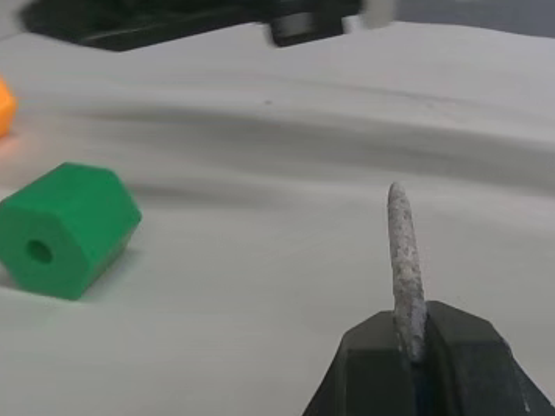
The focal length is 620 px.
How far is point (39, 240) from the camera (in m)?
0.164
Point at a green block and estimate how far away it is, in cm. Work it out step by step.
Pixel: (63, 228)
Opposite edges: (10, 271), (123, 186)
Apparent size = √((123 - 10)² + (271 - 186)²) = 141 px
Real size ≈ 3.9 cm
Depth = focal length · real size / apparent size = 620 · 3.9 / 141 = 17.1 cm
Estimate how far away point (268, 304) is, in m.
0.181
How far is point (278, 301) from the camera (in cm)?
18.2
